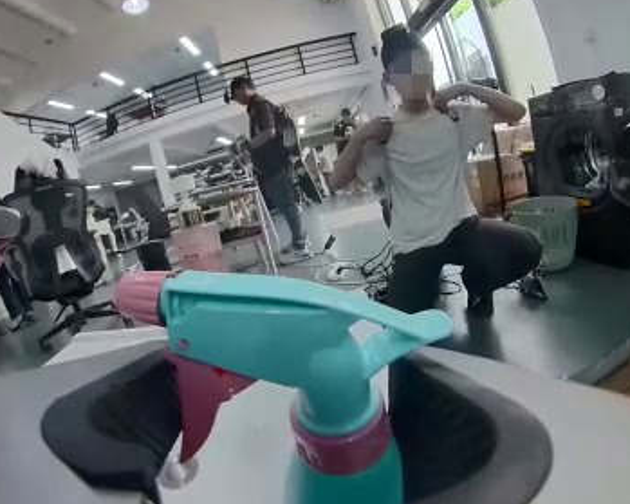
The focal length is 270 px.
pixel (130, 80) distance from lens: 5.36 m
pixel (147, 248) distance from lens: 0.37 m
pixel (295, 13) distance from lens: 5.14 m
